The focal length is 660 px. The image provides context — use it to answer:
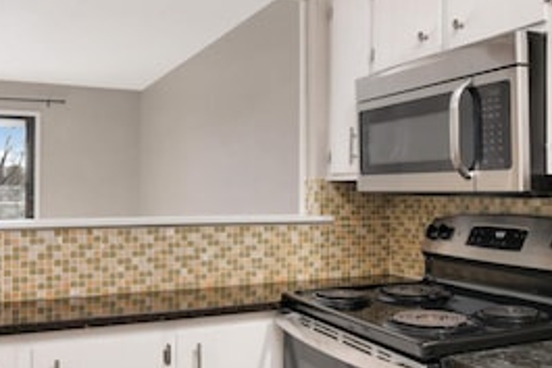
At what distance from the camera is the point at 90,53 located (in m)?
2.53

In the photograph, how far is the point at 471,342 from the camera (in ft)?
4.93

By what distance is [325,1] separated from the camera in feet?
8.96

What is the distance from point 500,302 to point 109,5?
1.73 meters

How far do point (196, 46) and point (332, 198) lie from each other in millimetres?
825

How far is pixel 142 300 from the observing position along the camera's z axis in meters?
2.22

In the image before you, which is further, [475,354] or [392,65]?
[392,65]

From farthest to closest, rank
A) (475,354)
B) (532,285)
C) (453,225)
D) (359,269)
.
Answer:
(359,269) > (453,225) > (532,285) > (475,354)

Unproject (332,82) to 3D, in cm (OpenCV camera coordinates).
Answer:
(23, -41, 263)

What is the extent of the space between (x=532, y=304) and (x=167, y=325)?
1.09 m

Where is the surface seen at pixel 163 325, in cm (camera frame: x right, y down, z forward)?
(-33, 43, 201)

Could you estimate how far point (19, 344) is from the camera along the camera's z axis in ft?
6.08

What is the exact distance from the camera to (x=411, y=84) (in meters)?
2.04

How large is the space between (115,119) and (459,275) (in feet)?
4.53

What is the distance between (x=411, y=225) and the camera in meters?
2.66

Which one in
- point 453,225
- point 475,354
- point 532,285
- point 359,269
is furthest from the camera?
point 359,269

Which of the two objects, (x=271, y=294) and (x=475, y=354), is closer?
(x=475, y=354)

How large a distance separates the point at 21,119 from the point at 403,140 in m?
1.30

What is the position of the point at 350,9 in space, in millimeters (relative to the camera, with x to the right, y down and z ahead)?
(294, -672, 2523)

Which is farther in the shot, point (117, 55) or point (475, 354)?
point (117, 55)

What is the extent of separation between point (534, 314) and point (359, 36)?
122 centimetres

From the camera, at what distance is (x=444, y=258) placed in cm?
233

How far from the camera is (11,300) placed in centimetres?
220
